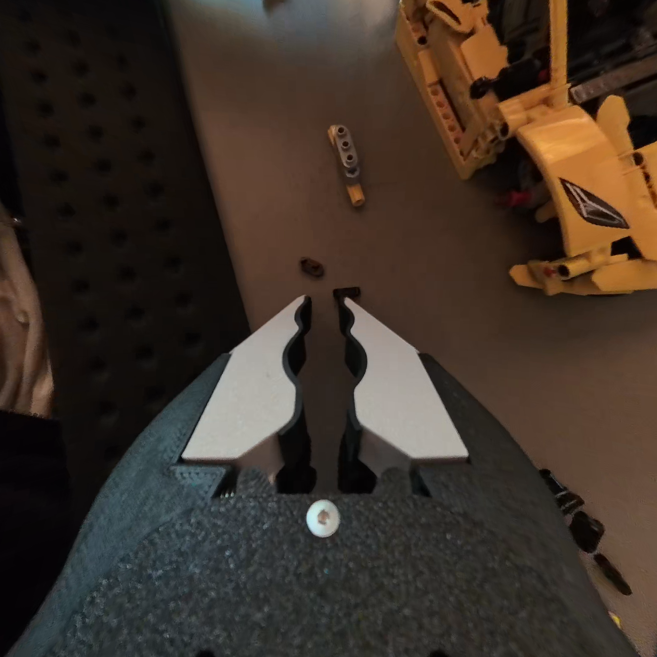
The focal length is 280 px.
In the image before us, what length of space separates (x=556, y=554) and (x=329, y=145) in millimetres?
196

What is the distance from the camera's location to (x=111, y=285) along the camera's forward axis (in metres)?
0.14

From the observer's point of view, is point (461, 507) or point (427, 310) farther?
point (427, 310)

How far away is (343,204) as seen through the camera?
163 mm

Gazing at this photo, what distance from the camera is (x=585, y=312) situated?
0.470 ft

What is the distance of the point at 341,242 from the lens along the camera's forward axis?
0.528 feet

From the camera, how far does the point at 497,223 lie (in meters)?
0.15

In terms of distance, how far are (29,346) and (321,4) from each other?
300mm

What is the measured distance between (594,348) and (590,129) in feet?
0.33

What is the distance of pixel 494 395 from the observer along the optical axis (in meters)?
0.14

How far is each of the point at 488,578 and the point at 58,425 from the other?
23.0 centimetres

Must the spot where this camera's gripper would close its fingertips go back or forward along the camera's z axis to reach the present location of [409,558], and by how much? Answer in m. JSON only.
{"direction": "back", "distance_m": 0.108}

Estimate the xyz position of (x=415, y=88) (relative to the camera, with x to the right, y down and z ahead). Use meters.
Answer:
(0.052, -0.144, 0.165)

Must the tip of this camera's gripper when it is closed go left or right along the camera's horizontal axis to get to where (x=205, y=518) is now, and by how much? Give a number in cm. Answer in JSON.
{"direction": "left", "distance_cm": 2.1}

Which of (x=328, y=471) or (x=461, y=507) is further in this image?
(x=328, y=471)

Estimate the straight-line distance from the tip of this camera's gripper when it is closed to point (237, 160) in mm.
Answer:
107

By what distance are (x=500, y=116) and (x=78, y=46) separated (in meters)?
0.24

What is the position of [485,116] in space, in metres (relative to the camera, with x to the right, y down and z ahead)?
(0.071, -0.095, 0.124)

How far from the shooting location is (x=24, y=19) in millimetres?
165

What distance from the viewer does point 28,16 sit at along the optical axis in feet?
0.54

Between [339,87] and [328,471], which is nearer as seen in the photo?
[328,471]

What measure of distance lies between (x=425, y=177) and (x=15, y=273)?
282mm

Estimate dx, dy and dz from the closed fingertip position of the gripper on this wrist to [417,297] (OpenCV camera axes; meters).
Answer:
(0.050, -0.002, 0.001)

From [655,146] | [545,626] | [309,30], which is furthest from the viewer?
[309,30]

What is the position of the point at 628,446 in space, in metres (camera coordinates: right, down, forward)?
(0.147, 0.058, 0.135)

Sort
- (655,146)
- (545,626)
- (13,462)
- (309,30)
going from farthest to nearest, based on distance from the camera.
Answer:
(309,30), (13,462), (655,146), (545,626)

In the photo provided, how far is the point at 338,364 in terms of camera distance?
154 mm
